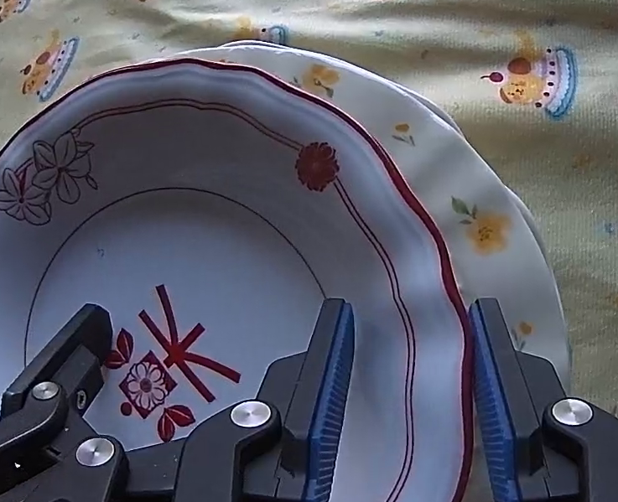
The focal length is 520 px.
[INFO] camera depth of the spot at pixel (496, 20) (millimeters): 178
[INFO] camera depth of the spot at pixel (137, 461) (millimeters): 77
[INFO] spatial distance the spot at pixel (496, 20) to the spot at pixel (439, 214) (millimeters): 103
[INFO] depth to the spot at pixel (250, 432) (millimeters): 79
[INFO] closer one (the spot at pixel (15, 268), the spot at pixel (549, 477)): spot at pixel (549, 477)
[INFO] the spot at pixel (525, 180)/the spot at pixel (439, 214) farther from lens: spot at pixel (525, 180)
